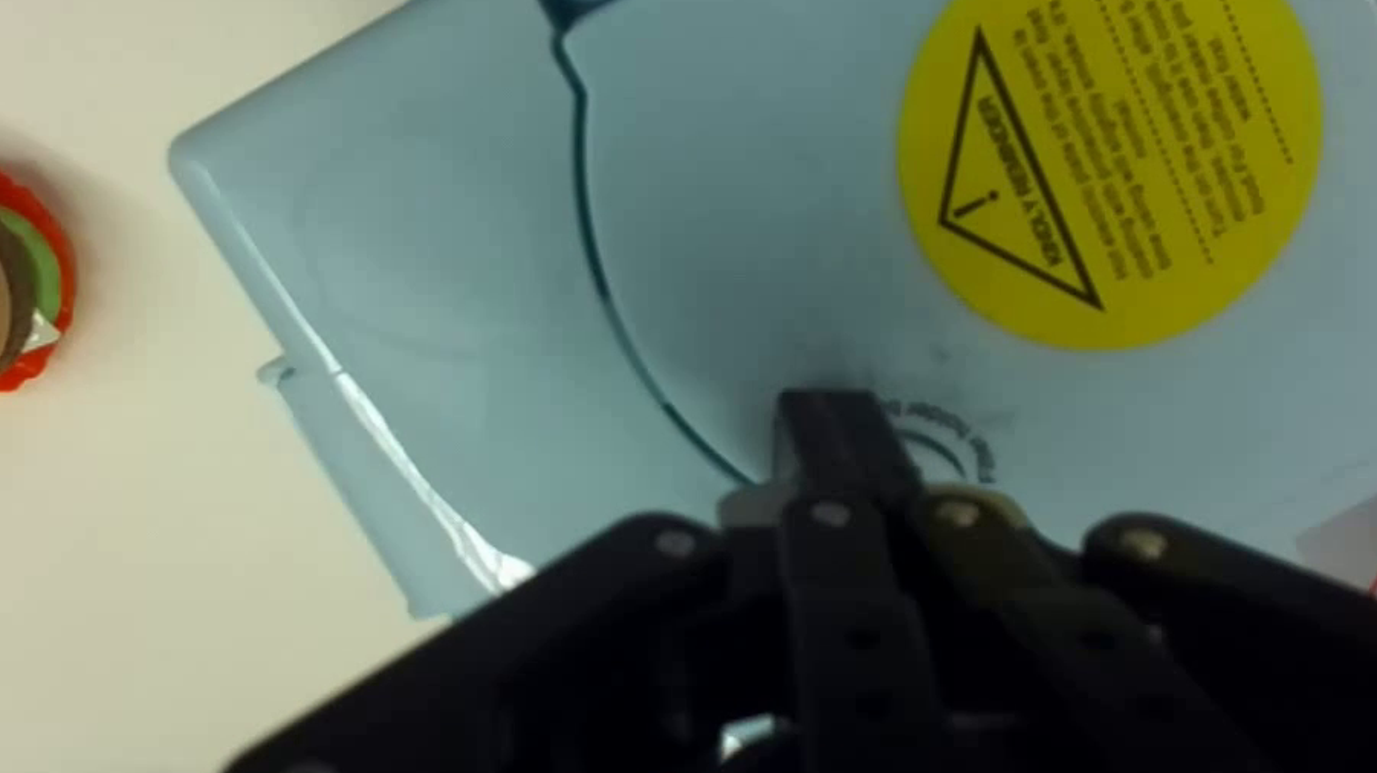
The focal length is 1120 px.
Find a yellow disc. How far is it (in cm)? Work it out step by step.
Location: (1110, 141)
Edges: (899, 133), (1321, 133)
Apparent span = 1321 − 899 = 422 px
Actual span ≈ 6.5 cm
Distance = focal length × actual span / apparent span = 1120 × 6.5 / 422 = 17.3 cm
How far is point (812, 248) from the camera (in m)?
0.170
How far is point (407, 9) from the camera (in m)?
0.165
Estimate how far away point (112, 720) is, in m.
0.422
